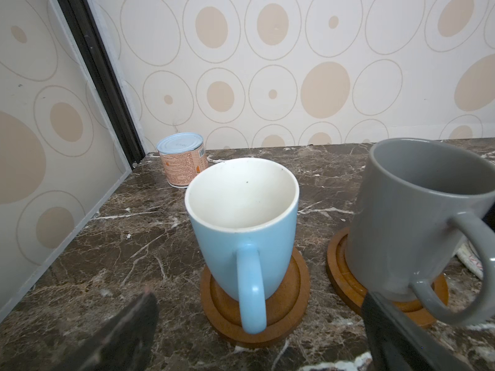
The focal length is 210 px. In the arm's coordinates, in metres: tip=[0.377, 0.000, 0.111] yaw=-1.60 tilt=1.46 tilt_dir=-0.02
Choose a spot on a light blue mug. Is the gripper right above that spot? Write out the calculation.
Light blue mug: pixel (242, 196)
Where the gripper would land: (262, 325)
Offset right in the image ≈ -0.019 m
Offset up in the image ≈ 0.108 m
Image right, in the arm's axes = (cos(yaw), sin(yaw)) = (cos(-1.60), sin(-1.60)) = (-0.029, -1.000)
Image up, in the arm's axes = (-sin(yaw), cos(yaw)) = (1.000, -0.029)
Move = offset right × image right + offset up × image up = -0.019 × (-0.029, -1.000) + 0.108 × (1.000, -0.029) = (0.109, 0.016) m
Goal = tip + move = (0.377, 0.000) + (0.109, 0.016) = (0.486, 0.016) m
Distance to move = √(0.109² + 0.016²) = 0.110 m
Lined up (within 0.02 m)? 0.110 ≥ 0.02, so no
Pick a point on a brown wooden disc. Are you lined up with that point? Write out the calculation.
Brown wooden disc: pixel (349, 289)
Where the gripper would land: (262, 325)
Offset right in the image ≈ 0.078 m
Offset up in the image ≈ 0.061 m
Image right, in the arm's axes = (cos(yaw), sin(yaw)) = (cos(-1.60), sin(-1.60)) = (-0.029, -1.000)
Image up, in the arm's axes = (-sin(yaw), cos(yaw)) = (1.000, -0.029)
Move = offset right × image right + offset up × image up = 0.078 × (-0.029, -1.000) + 0.061 × (1.000, -0.029) = (0.059, -0.080) m
Goal = tip + move = (0.377, 0.000) + (0.059, -0.080) = (0.436, -0.080) m
Distance to move = √(0.059² + (-0.080)²) = 0.099 m
Lined up (within 0.02 m)? 0.099 ≥ 0.02, so no
